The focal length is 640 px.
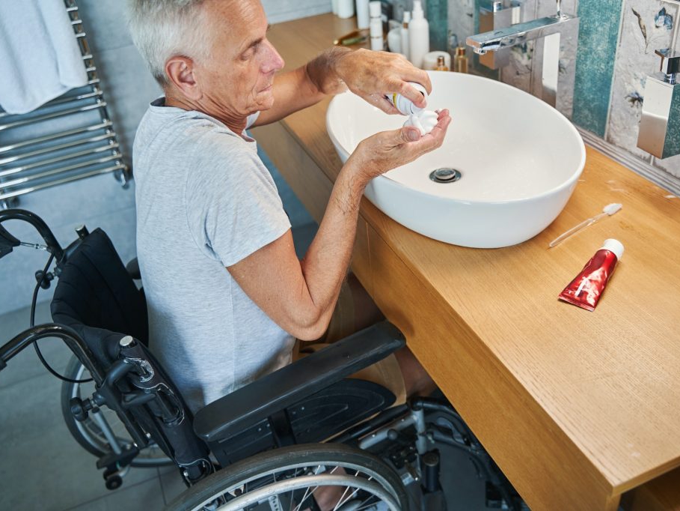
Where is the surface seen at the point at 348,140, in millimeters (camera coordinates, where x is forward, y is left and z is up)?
(1477, -19, 265)

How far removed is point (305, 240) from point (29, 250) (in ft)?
3.67

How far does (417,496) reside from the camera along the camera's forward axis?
1630 millimetres

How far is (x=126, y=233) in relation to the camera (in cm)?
267

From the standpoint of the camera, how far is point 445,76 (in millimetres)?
1524

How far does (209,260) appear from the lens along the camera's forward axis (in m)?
1.14

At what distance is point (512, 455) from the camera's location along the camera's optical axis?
1.01 metres

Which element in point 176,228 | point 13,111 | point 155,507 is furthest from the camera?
point 13,111

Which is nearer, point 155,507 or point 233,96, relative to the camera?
point 233,96

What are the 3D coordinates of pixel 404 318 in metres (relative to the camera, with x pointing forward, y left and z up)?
(1.27, -0.13, -0.12)

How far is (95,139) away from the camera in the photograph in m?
2.41

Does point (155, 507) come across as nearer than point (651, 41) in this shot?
No

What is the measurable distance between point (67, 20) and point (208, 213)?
1.40 metres

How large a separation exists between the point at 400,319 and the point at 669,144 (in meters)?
0.59

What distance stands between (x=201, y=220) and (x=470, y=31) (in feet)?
3.42

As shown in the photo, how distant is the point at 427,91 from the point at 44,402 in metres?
1.69

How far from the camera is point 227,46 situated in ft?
3.54

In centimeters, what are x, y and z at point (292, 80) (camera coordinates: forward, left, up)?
(163, 12, 44)

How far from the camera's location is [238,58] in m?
1.11

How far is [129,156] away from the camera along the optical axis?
2.55 meters

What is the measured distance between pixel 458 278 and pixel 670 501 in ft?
1.46

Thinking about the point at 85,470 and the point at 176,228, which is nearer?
the point at 176,228

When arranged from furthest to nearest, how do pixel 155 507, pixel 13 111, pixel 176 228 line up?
1. pixel 13 111
2. pixel 155 507
3. pixel 176 228
